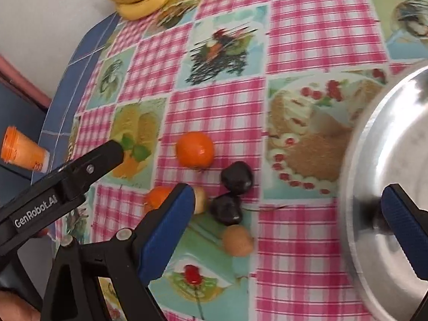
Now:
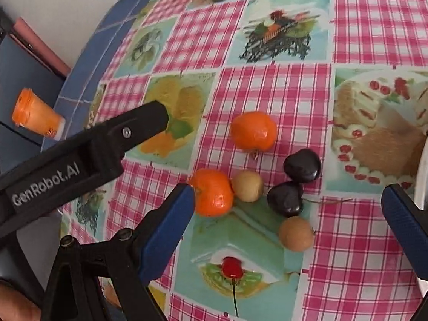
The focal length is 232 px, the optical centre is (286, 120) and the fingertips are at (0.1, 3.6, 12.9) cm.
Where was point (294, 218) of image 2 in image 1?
[233, 226]
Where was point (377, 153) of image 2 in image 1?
[309, 159]
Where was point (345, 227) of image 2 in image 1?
[283, 233]
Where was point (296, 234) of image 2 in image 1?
[234, 241]
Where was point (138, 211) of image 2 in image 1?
[115, 230]
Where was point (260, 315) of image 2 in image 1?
[222, 318]
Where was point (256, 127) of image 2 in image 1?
[194, 147]
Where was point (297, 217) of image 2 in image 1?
[237, 225]
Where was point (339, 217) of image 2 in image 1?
[276, 223]
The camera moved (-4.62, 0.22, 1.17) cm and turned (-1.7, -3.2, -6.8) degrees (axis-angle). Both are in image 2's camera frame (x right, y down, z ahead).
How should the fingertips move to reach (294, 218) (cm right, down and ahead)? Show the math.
Same point in image 1: (233, 226)
Lens distortion: too large to triangulate
Estimated depth ≈ 15.1 cm
Right of the camera ≈ 0.5 cm
Down from the camera ≈ 6.8 cm
From the fingertips = (right, down, depth) - fingertips = (0.5, 6.8, 15.1) - (0.1, 3.6, 12.9) = (0.4, 3.2, 2.2) cm
Would the fingertips close on that exact spot? no
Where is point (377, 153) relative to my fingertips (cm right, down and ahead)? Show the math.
Same point in image 1: (309, 159)
Lens distortion: too large to triangulate
Estimated depth ≈ 17.3 cm
Right of the camera ≈ 7.2 cm
Down from the camera ≈ 2.6 cm
From the fingertips = (right, down, depth) - fingertips = (7.2, 2.6, 17.3) - (0.1, 3.6, 12.9) = (7.1, -1.0, 4.4) cm
Would the fingertips close on that exact spot? no
